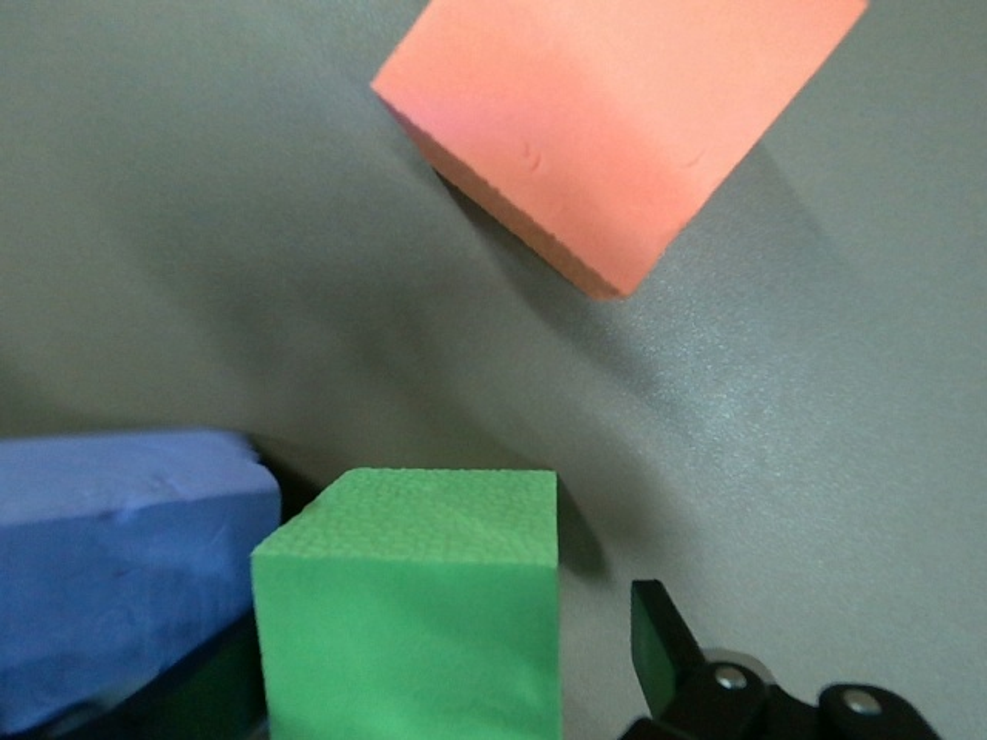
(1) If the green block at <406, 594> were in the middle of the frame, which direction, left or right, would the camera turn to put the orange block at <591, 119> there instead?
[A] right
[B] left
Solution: A
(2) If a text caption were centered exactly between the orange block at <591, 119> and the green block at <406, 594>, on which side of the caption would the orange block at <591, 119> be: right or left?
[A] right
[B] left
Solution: A
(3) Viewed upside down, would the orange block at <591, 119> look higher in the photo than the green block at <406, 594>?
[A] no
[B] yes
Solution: A
